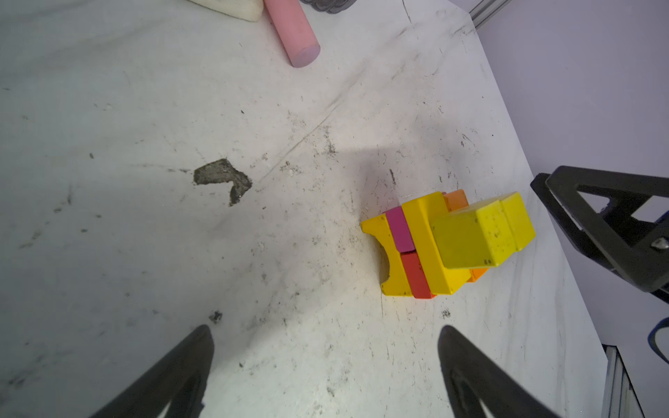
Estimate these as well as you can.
depth at point <211, 95>: 152 millimetres
point <404, 291> to point <211, 95> straight line: 181 millimetres
relative depth point <404, 291> wrt point <110, 60>: 44 millimetres
point <276, 91> depth estimate: 181 millimetres
farther one between point <69, 136> and point <471, 186>: Point <471, 186>
